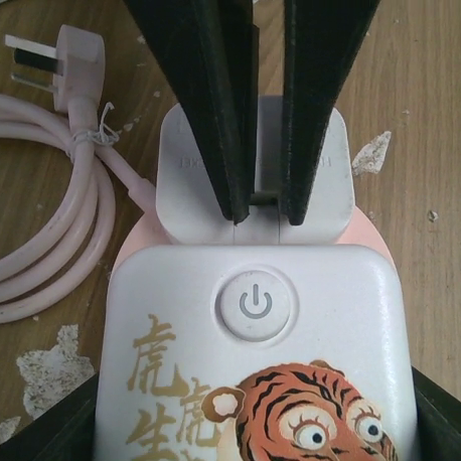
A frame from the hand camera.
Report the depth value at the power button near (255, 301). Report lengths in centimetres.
approx. 6.9 centimetres
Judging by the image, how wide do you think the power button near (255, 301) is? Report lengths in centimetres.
approx. 1.2 centimetres
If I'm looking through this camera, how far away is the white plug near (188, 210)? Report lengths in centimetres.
approx. 12.3 centimetres
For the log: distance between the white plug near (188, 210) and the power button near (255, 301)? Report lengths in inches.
approx. 2.4 inches
